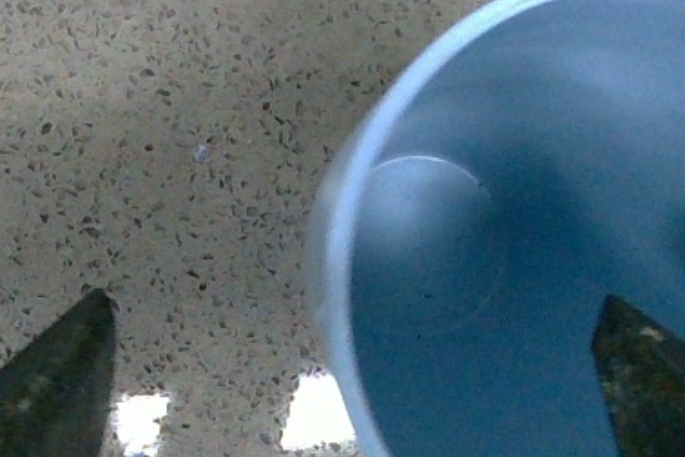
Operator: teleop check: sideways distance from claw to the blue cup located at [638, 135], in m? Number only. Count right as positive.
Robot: 0.053
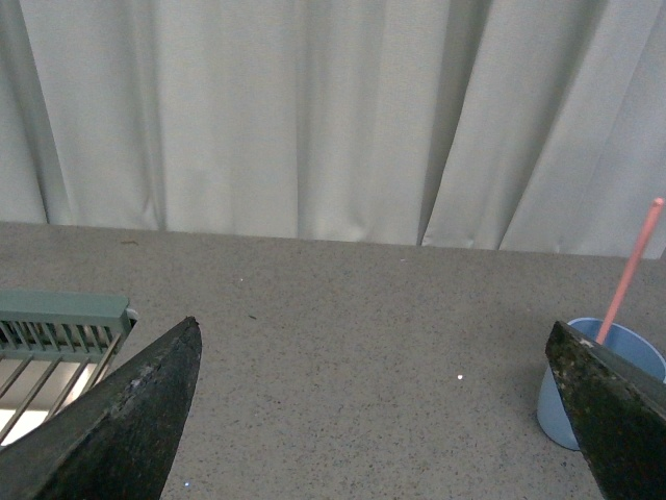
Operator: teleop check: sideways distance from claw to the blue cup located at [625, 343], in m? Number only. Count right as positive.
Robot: 0.257
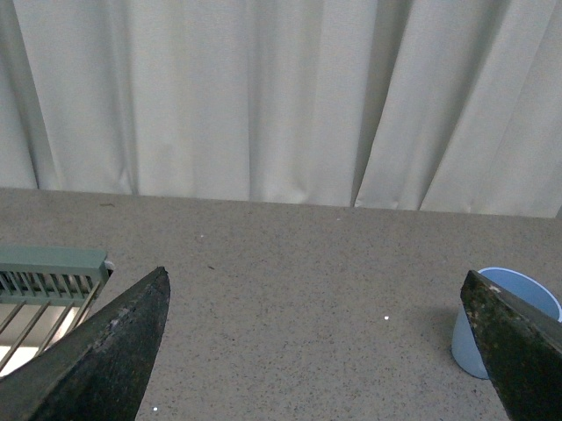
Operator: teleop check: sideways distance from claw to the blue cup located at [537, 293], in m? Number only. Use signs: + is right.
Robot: 0.259
